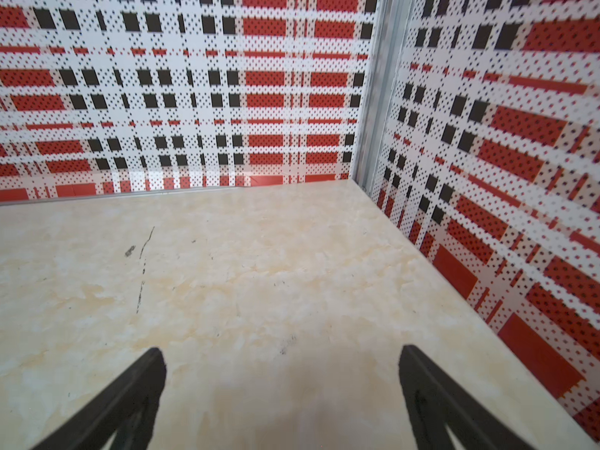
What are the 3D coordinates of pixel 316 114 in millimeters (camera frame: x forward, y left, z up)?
(478, -30, 197)

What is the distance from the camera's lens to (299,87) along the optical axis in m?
0.447

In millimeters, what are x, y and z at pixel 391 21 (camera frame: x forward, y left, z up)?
(403, -144, 302)

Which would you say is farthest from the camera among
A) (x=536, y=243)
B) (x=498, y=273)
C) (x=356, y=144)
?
(x=356, y=144)

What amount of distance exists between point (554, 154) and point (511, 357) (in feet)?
0.573

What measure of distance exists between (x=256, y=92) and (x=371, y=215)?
0.926ft

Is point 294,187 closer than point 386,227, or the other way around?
point 386,227

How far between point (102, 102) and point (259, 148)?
270 mm

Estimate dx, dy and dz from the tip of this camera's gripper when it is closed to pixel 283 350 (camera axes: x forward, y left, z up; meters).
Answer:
(0.131, 0.008, -0.056)

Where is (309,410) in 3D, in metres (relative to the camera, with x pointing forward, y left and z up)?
(0.192, -0.006, -0.130)

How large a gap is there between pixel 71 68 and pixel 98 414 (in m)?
0.492

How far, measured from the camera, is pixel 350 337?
241mm

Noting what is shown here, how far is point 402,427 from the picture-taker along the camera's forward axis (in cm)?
19.0

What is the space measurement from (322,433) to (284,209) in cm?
28.5

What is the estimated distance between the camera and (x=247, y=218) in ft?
1.264

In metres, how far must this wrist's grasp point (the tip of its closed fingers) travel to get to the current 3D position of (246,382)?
0.134

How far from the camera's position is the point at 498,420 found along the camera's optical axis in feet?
0.216

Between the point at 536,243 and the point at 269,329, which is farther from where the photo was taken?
the point at 536,243

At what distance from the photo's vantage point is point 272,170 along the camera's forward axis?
0.514m

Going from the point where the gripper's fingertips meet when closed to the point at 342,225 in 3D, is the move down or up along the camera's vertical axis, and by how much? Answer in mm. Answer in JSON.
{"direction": "up", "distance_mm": 48}

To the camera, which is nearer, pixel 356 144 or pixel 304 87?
pixel 304 87

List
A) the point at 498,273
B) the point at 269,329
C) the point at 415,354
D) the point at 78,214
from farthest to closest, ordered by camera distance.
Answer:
the point at 78,214 → the point at 498,273 → the point at 269,329 → the point at 415,354

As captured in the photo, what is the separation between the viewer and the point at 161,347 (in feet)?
0.717

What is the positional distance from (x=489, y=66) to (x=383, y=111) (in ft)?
0.606

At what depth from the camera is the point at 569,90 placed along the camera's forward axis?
0.225 m

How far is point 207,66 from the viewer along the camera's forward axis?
39.8 centimetres

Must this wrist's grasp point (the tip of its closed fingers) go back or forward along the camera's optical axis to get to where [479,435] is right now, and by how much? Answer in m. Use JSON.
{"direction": "back", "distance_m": 0.033}
